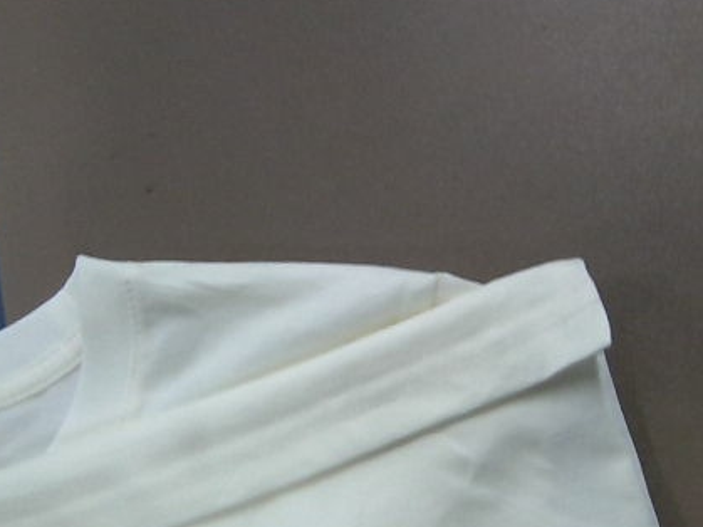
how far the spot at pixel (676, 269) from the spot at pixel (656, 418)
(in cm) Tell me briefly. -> ~4.6 cm
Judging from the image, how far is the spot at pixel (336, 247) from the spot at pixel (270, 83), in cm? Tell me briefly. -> Best guess: 6.6 cm.
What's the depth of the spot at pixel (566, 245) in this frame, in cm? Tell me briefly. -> Somewhere near 24.5 cm.
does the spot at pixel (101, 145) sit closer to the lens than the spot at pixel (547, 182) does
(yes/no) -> no
